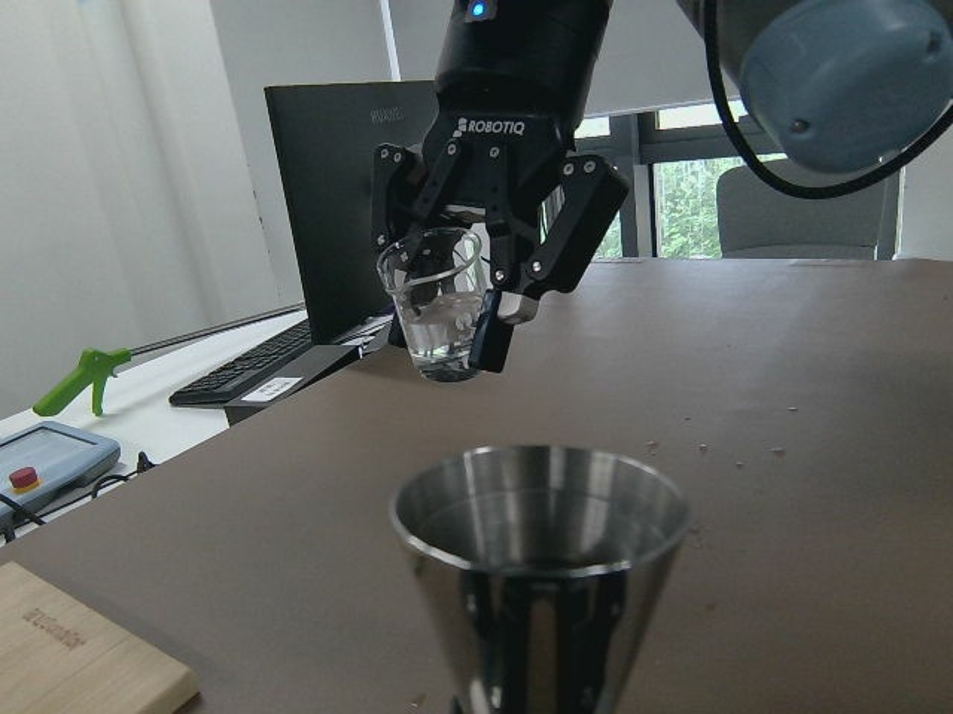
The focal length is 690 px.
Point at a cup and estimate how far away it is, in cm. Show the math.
Position in the image: (432, 271)
Edge pixels: (421, 235), (471, 375)
Size in the image = √((471 - 421)² + (375 - 235)²) = 149 px
True size ≈ 7.0 cm
Distance from the camera = focal length · true size / size in the image = 690 · 7.0 / 149 = 32.4 cm
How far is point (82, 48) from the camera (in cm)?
230.6
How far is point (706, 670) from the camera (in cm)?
36.5
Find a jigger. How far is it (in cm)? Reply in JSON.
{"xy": [541, 546], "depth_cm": 19.3}
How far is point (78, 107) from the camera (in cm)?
241.5
